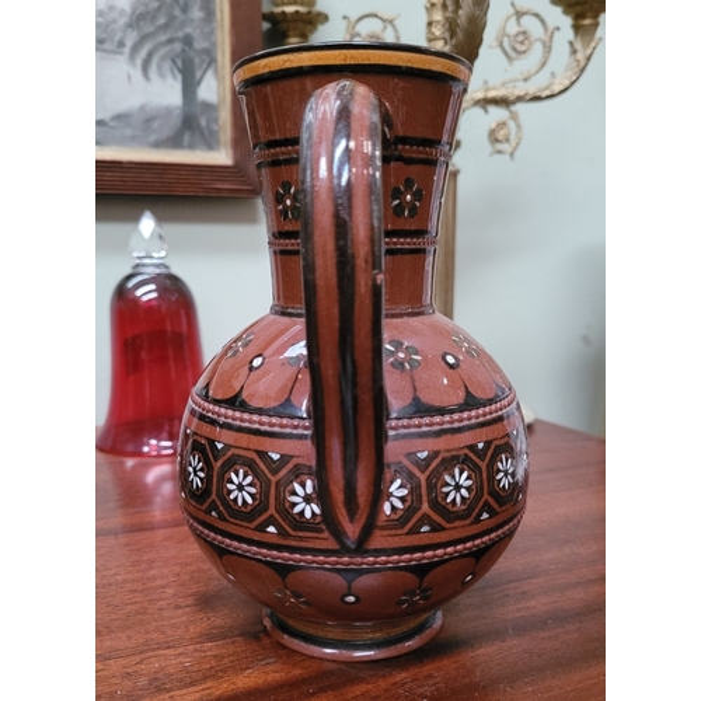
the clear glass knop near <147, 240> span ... 3 centimeters.
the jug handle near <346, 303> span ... 16 centimeters.
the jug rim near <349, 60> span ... 9 centimeters.
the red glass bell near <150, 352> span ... 16 centimeters.
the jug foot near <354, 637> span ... 7 centimeters.
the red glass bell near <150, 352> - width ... 6 centimeters.
